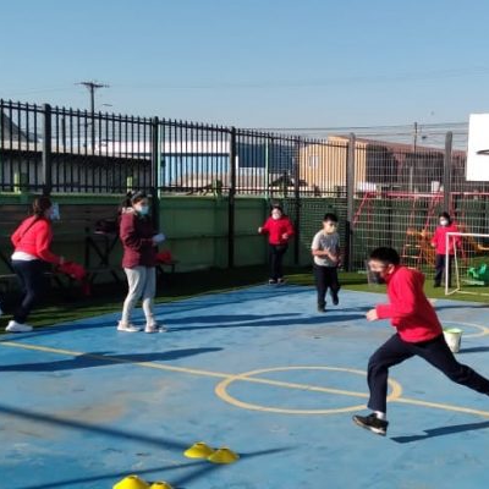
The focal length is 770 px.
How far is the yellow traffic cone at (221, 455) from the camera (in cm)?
541.4
